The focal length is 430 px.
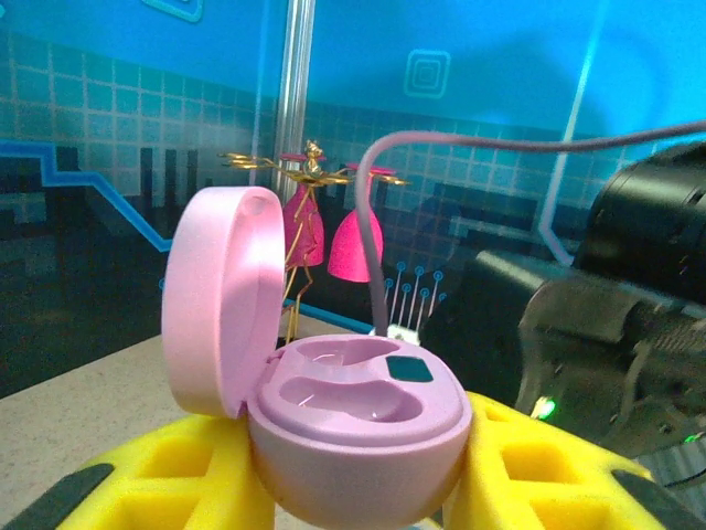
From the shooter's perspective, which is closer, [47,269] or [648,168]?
[648,168]

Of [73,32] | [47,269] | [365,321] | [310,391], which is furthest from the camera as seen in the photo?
[365,321]

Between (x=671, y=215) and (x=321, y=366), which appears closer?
(x=321, y=366)

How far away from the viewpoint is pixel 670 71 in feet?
1.95

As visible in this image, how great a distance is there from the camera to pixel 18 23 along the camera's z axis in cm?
43.6

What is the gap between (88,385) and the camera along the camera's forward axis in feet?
1.78

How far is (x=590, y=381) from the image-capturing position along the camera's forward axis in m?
0.14

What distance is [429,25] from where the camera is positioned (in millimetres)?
720

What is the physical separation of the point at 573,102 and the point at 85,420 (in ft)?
2.58

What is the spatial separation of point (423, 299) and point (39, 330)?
59.7 cm

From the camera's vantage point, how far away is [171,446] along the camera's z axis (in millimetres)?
67

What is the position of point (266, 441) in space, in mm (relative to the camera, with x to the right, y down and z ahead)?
(-13, 26, 64)

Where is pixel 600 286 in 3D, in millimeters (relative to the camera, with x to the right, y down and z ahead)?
(83, 7, 144)

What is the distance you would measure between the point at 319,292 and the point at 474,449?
865mm

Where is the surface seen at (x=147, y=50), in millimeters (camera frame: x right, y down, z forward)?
(-274, -285, 567)

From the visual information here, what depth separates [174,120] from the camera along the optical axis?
0.63m

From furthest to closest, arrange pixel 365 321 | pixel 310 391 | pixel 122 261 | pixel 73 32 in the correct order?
pixel 365 321, pixel 122 261, pixel 73 32, pixel 310 391

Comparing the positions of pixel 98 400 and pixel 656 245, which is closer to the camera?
pixel 656 245

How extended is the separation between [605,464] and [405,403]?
3.0 centimetres

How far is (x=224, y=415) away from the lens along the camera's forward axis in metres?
0.06

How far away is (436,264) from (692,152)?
0.60 metres

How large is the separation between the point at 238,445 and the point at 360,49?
828mm

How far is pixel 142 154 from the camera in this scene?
599mm
